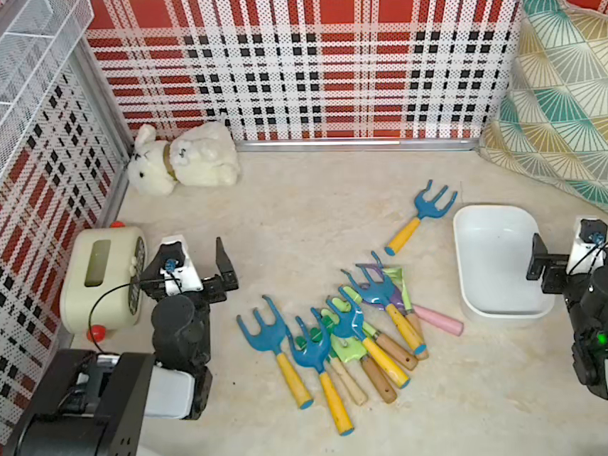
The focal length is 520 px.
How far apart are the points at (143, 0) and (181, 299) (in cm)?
60.8
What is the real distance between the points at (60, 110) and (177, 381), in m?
0.659
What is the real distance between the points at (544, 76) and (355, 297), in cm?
54.5
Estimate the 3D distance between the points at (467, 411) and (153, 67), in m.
0.919
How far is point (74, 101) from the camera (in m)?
1.083
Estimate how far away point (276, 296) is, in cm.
98.2
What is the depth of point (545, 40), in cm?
95.1
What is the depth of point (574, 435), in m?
0.819
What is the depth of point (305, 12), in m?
1.026
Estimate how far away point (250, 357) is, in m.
0.916
